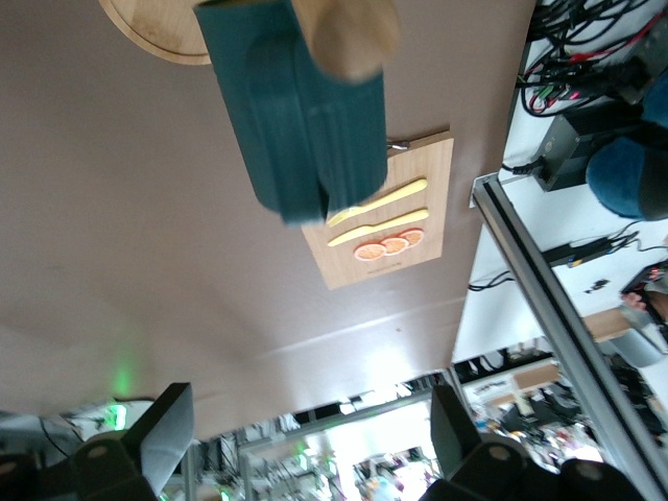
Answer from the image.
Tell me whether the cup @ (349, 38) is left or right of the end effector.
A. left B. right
B. right
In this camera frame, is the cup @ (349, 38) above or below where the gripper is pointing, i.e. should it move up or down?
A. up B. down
A. up
